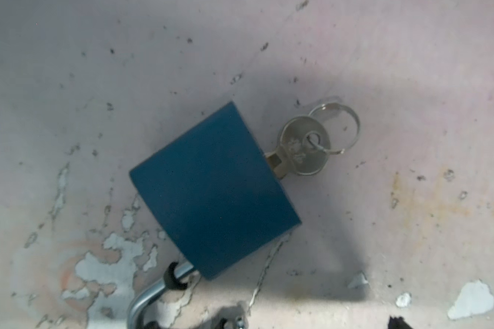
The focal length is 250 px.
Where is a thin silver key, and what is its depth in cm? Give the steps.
Position in the image: (295, 156)
Edges: (285, 174), (319, 122)
Apparent size = sqrt((319 - 285)^2 + (174 - 122)^2) = 62 px
True size: about 2.1 cm
Depth = focal length * true size / apparent size = 250 * 2.1 / 62 = 8.5 cm
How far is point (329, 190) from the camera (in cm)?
9.7
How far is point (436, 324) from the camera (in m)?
0.112
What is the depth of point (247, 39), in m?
0.084
